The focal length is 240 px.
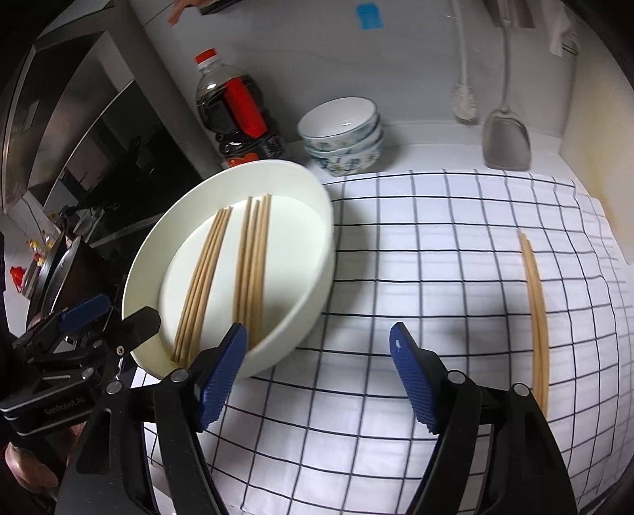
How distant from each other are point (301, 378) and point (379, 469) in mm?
116

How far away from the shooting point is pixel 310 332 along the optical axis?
9.47 inches

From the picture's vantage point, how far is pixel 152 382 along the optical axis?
24.3 cm

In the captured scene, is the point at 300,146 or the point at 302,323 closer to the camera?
the point at 302,323

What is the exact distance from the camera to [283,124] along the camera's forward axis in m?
0.374

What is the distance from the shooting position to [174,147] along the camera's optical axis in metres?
0.329

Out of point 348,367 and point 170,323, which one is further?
point 170,323

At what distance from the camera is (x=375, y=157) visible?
12.22 inches

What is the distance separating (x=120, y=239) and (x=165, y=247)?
409 mm

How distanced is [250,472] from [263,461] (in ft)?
0.066

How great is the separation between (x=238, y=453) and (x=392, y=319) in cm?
20.8

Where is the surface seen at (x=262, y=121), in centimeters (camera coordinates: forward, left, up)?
(28.8, 7.7, 20.7)

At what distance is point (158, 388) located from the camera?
64mm

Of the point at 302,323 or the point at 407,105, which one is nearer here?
the point at 302,323

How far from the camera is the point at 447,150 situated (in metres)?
0.337

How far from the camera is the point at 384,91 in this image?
30.0 centimetres

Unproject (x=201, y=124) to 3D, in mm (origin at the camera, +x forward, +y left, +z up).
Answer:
(372, 228, 282)
